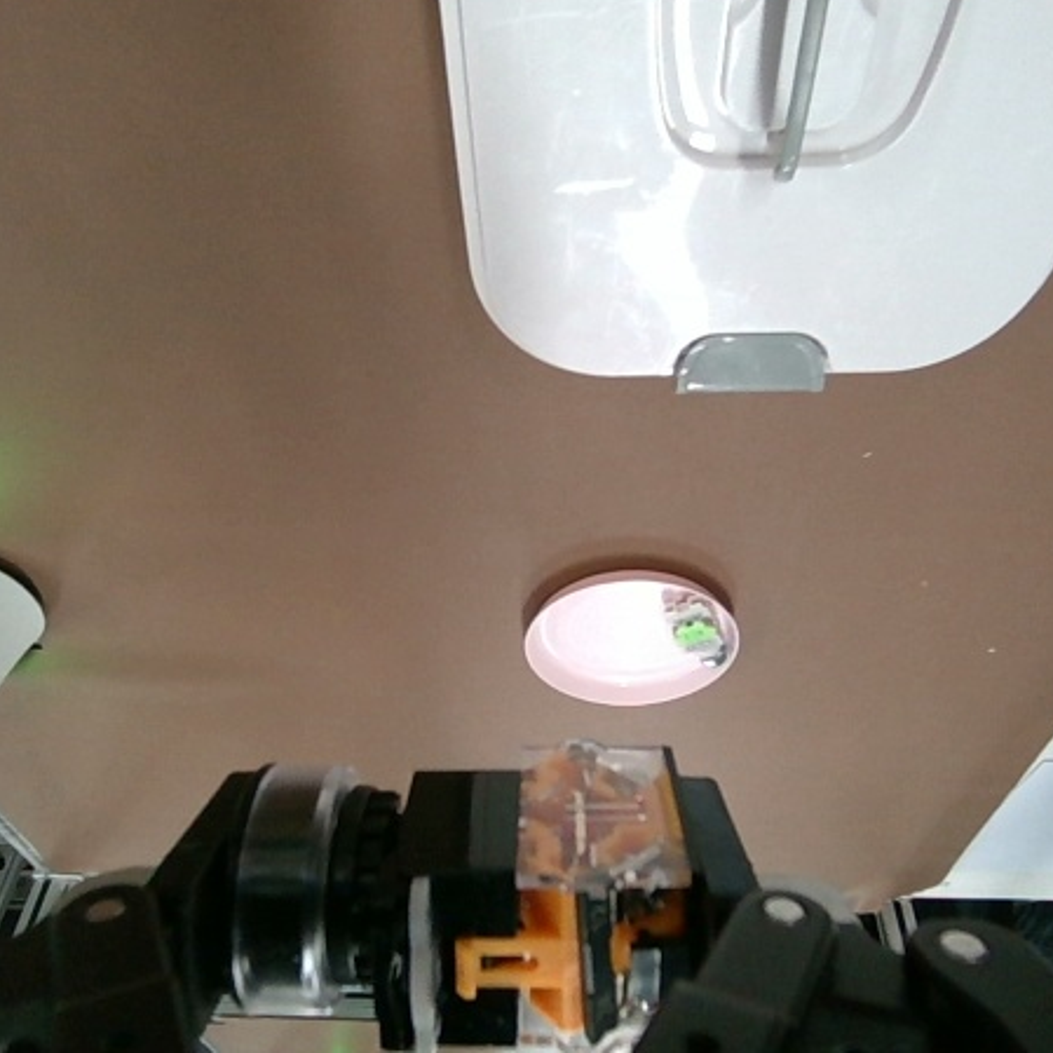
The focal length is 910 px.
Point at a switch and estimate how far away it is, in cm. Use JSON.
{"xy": [592, 878], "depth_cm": 11.8}
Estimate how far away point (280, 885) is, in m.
0.12
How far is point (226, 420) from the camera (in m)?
0.63
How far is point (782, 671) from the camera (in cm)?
83.9
